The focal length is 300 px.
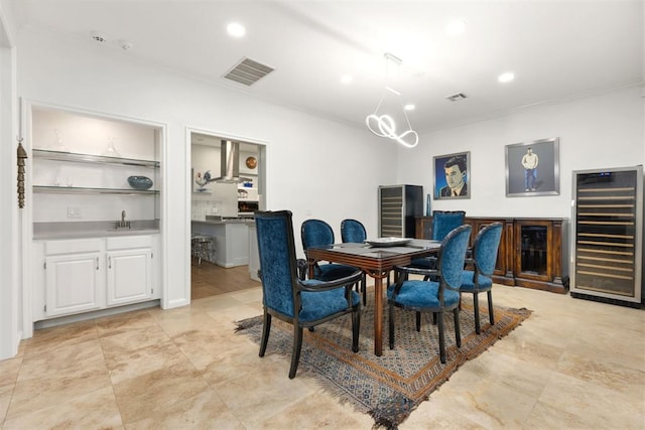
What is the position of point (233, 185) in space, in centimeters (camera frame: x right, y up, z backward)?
(-227, 74, -766)

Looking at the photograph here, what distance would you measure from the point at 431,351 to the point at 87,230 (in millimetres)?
3782

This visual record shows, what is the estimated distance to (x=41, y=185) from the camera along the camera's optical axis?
3242 millimetres

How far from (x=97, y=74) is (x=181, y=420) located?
3.25 m

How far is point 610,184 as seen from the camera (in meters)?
3.64

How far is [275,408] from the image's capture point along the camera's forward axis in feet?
5.62

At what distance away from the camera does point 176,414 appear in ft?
5.47

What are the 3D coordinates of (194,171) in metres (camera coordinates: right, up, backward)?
(-3.11, 1.05, -7.29)

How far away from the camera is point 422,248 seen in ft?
9.35

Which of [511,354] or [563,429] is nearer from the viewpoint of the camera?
[563,429]

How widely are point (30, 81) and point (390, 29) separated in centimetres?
325

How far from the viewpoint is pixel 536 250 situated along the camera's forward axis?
436 cm

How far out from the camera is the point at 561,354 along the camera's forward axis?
2326 millimetres

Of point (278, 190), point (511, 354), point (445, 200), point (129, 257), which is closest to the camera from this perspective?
point (511, 354)

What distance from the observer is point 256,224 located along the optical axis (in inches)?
88.7

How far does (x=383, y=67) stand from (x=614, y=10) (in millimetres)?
1926

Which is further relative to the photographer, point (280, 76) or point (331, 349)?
point (280, 76)

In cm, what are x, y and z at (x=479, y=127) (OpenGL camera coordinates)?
(274, 153, -525)

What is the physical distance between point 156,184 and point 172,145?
764 millimetres

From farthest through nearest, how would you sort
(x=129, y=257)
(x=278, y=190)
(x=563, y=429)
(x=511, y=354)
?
(x=278, y=190)
(x=129, y=257)
(x=511, y=354)
(x=563, y=429)

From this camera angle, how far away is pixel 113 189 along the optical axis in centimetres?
361

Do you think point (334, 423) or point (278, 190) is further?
point (278, 190)

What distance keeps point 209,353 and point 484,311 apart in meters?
2.82
